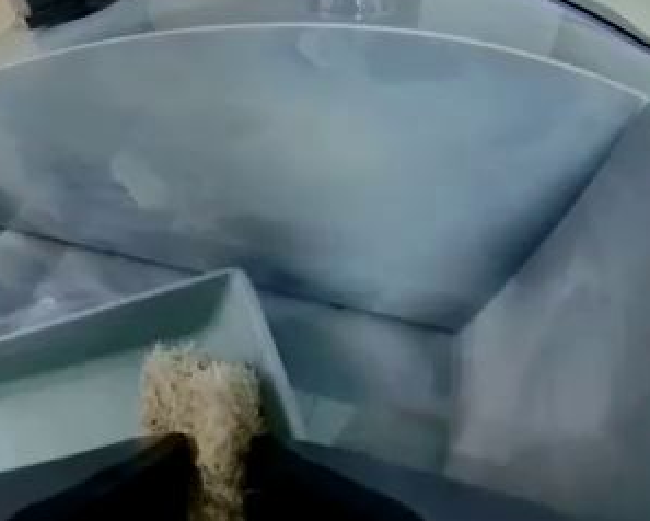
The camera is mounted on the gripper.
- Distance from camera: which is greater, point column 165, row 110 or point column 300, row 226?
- Point column 300, row 226 is deeper.
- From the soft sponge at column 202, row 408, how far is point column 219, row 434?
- It comes to 1.1cm.
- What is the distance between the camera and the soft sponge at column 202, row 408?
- Around 9.3cm.
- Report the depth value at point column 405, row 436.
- Approximately 14.3cm.
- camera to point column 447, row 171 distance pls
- The camera is 9.6cm from point column 447, row 171.
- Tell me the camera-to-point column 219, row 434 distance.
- Somewhere near 8.6cm.
